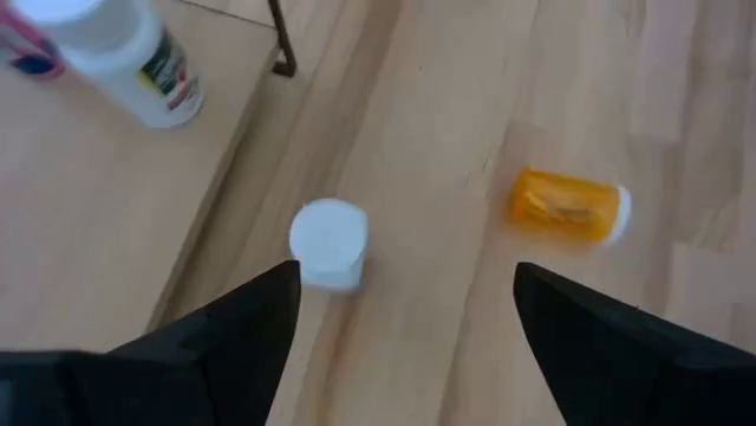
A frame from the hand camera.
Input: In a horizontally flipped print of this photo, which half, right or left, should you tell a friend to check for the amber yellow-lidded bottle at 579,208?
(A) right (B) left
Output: (B)
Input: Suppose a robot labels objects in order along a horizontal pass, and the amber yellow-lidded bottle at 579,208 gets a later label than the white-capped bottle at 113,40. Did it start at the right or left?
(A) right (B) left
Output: (B)
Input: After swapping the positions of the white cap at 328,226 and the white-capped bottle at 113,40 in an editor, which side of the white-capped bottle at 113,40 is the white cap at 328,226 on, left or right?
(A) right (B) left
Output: (B)
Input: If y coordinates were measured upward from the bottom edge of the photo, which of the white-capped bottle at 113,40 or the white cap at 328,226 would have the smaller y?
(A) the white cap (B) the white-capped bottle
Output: (A)
